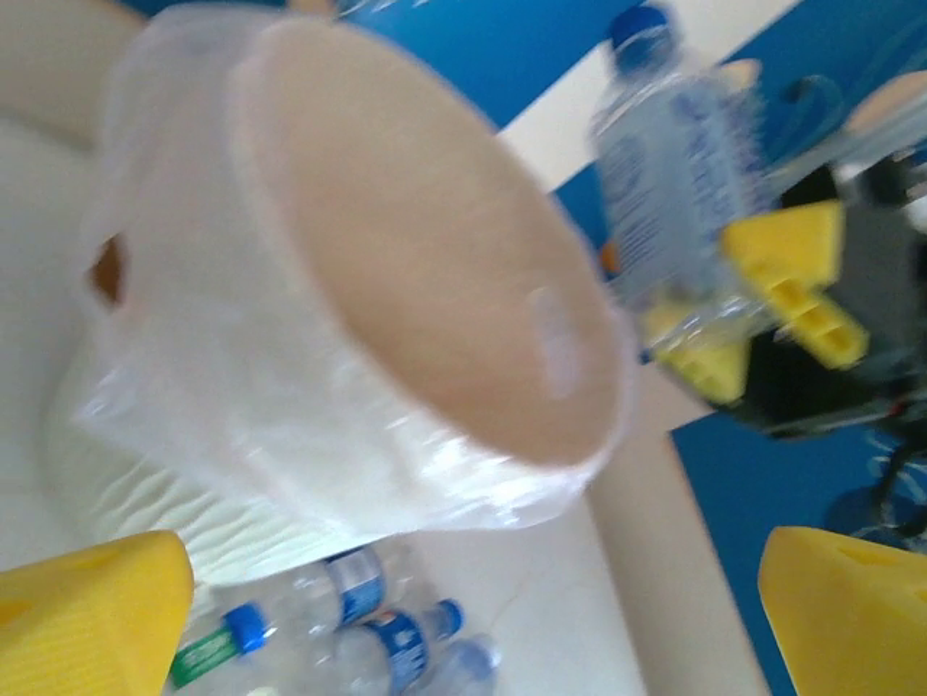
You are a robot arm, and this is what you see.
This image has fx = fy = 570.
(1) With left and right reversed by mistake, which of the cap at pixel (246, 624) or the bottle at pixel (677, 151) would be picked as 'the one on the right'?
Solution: The cap.
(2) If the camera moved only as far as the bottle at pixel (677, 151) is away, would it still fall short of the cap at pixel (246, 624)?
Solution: Yes.
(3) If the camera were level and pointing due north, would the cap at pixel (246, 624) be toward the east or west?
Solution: West.
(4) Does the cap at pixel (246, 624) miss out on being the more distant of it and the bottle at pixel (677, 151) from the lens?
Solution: No.
